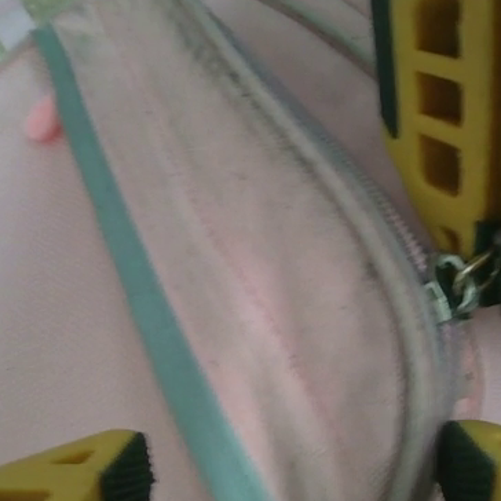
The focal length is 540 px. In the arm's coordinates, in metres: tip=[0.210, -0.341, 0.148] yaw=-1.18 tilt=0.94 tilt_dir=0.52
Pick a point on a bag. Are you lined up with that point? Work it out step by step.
Bag: at (192, 271)
Spot straight below the gripper: (297, 452)
Gap right in the picture ~ -0.025 m
Gap up in the picture ~ 0.039 m
Picture right, in the arm's axes = (cos(yaw), sin(yaw)) = (cos(-1.18), sin(-1.18)) = (0.381, -0.925)
Picture up, in the arm's axes = (-sin(yaw), cos(yaw)) = (0.925, 0.381)
Move = gap right * picture right + gap up * picture up = -0.025 * (0.381, -0.925) + 0.039 * (0.925, 0.381) = (0.027, 0.038) m
Goal = tip + move = (0.210, -0.341) + (0.027, 0.038) = (0.237, -0.303) m
Length of the move = sqrt(0.027**2 + 0.038**2) = 0.047 m
Lined up (within 0.02 m)? 0.047 >= 0.02, so no
